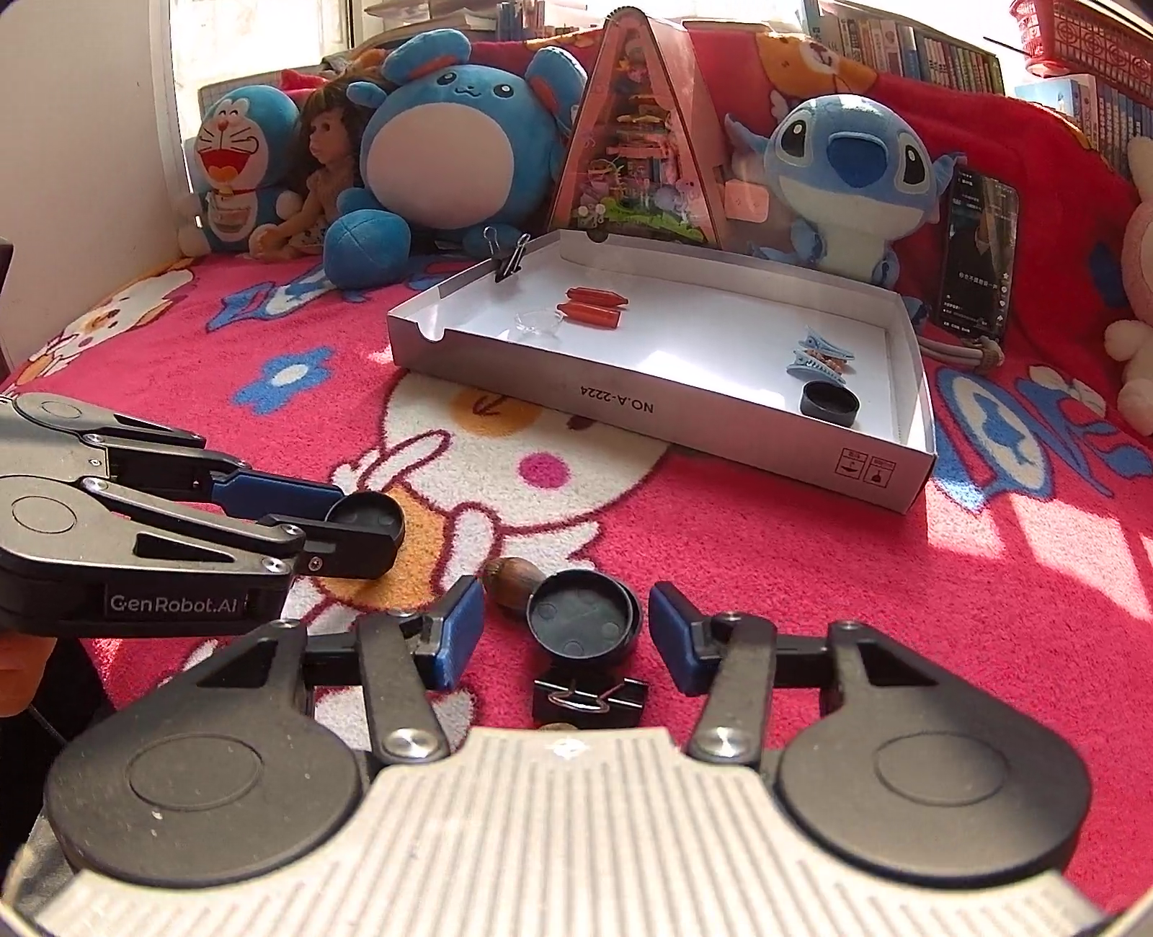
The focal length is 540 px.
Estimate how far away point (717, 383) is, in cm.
30.0
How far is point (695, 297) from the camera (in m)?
0.40
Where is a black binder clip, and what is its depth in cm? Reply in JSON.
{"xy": [590, 703], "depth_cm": 14.6}
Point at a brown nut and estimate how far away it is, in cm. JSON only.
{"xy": [512, 575], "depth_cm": 17.8}
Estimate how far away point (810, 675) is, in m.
0.08
